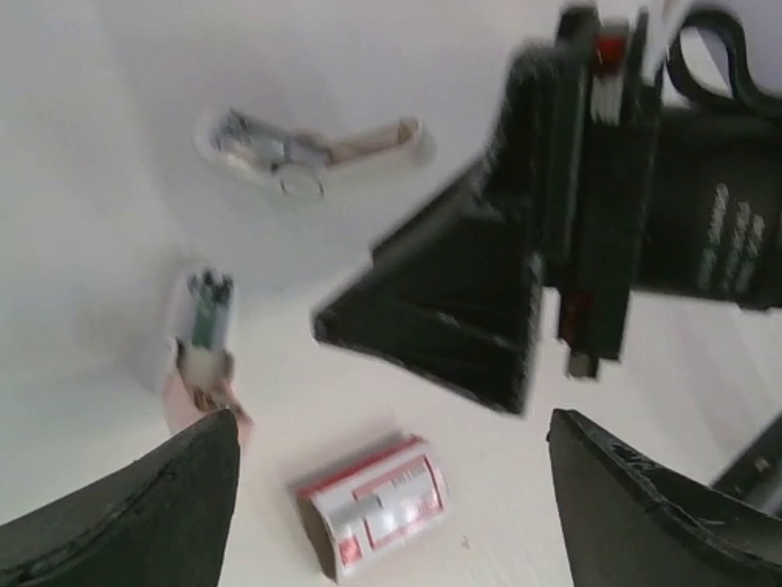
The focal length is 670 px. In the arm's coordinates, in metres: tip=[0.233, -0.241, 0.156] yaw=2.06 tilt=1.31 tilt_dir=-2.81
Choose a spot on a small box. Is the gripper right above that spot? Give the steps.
Small box: at (372, 504)
Going straight down, the gripper lands at: (203, 510)
Error right in the picture ~ 0.068 m
Error up in the picture ~ 0.006 m
Picture right, in the arm's axes = (cos(yaw), sin(yaw)) = (cos(2.06), sin(2.06)) = (-0.470, 0.883)
Picture up, in the arm's axes = (-sin(yaw), cos(yaw)) = (-0.883, -0.470)
Move = error right * picture right + error up * picture up = 0.068 * (-0.470, 0.883) + 0.006 * (-0.883, -0.470) = (-0.037, 0.057) m
Target = tip + move = (0.233, -0.241) + (-0.037, 0.057) = (0.196, -0.184) m
Distance to move = sqrt((-0.037)**2 + 0.057**2) = 0.068 m
Lined up (within 0.02 m)? 0.068 >= 0.02, so no
